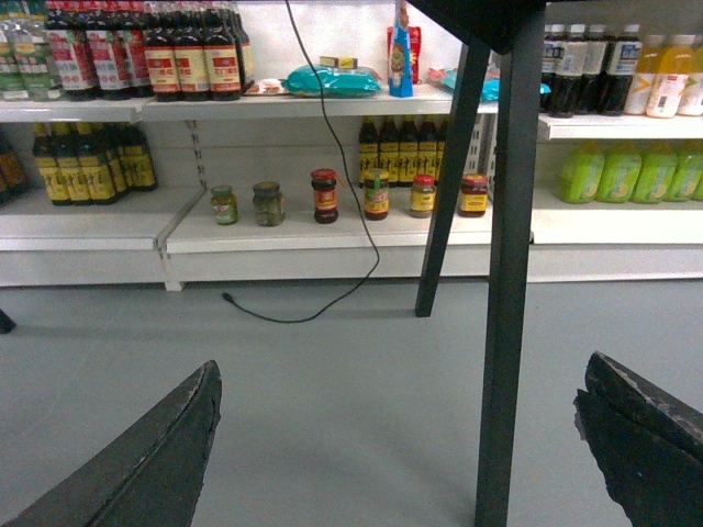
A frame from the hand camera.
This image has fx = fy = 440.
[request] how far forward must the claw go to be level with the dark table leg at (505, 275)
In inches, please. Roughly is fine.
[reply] Close to 14 inches.
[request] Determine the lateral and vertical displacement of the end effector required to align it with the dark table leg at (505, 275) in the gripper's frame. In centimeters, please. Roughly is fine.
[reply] You'd move 15 centimeters to the right and 19 centimeters down.
